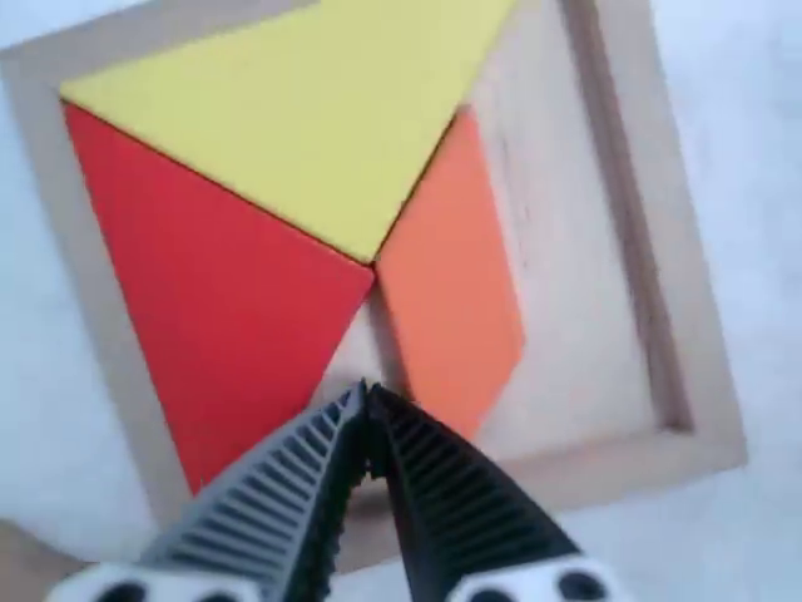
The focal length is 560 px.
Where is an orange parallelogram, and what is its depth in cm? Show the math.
Pixel: (450, 289)
Edges: (422, 178), (480, 427)
Size in pixels = √((480 − 422)² + (427 − 178)²) = 256 px
True size ≈ 5.2 cm
Distance from the camera = focal length × true size / size in pixels = 560 × 5.2 / 256 = 11.4 cm
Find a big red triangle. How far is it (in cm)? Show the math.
Pixel: (212, 325)
Edges: (125, 300), (309, 236)
Size in pixels = √((309 − 125)² + (300 − 236)²) = 195 px
True size ≈ 4.1 cm
Distance from the camera = focal length × true size / size in pixels = 560 × 4.1 / 195 = 11.8 cm
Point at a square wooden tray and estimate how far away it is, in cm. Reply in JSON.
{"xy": [696, 365], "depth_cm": 11.6}
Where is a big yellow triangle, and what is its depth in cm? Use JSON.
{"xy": [315, 113], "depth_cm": 11.0}
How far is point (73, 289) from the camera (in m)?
0.120
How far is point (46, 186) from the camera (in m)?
0.116
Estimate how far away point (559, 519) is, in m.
0.124
